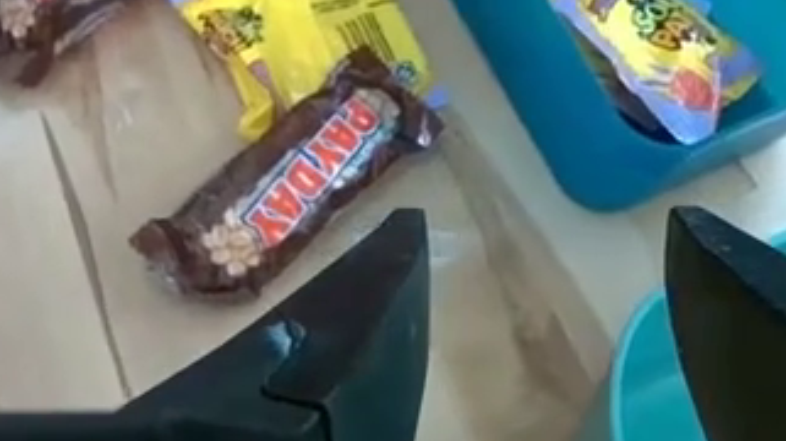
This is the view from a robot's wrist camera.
Operator: Facing the same way as the lens, would the brown candy bar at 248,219 be off to your right or left?
Robot: left
Operator: Working up from the photo's lower edge, would the brown candy bar be met later than the yellow candy packet at 287,8?
Robot: no
Operator: Using clock directions with 12 straight ahead, is the brown candy bar nearer 9 o'clock or 3 o'clock for someone behind the camera facing the same way?
Robot: 9 o'clock
